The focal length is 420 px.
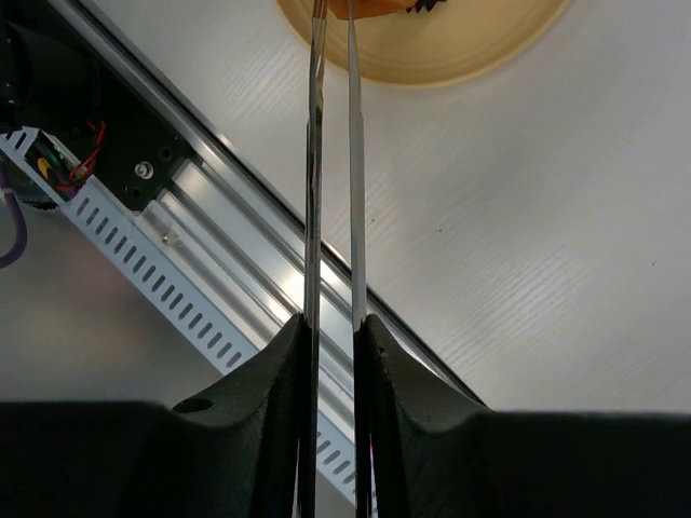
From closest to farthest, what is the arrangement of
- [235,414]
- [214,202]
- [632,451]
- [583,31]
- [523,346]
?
[632,451], [235,414], [583,31], [523,346], [214,202]

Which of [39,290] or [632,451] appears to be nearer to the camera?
[632,451]

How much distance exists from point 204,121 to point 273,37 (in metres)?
0.08

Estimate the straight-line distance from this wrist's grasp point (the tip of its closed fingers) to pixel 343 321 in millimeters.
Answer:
167

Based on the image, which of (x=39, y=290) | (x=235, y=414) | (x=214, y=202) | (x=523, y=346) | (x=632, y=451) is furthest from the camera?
(x=39, y=290)

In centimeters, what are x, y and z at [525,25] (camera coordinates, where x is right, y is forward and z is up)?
(10.5, 24.5, 13.9)

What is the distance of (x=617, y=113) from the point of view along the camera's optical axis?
0.26 metres

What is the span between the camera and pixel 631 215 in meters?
0.26

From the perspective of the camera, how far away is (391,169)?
28.7 centimetres

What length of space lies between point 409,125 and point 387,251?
86 mm

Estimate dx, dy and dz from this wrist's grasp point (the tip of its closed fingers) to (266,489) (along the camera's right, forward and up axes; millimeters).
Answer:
(-8, -89, -12)

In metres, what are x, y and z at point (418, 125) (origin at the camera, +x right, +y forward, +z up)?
(0.048, 0.279, 0.090)

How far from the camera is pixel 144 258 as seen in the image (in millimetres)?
334

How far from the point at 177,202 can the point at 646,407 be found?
14.30 inches

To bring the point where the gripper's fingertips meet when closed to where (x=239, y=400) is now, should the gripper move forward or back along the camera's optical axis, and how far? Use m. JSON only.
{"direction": "back", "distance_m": 0.074}

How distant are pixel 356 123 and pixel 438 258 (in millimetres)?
107

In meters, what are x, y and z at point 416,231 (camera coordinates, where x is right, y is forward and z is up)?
(0.049, 0.291, 0.021)

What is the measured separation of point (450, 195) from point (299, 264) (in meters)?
0.12

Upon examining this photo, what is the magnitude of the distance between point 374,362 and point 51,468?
0.08 meters

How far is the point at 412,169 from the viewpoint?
11.19 inches

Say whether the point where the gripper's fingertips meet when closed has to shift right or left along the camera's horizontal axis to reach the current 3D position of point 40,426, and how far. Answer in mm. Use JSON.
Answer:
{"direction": "left", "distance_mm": 20}

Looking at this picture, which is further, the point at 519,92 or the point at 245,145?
the point at 245,145

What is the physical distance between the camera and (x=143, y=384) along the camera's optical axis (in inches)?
14.31

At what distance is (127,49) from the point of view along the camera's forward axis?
311 mm

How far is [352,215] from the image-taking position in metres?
0.29

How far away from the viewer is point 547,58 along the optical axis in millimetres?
257

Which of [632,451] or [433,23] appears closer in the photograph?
[632,451]
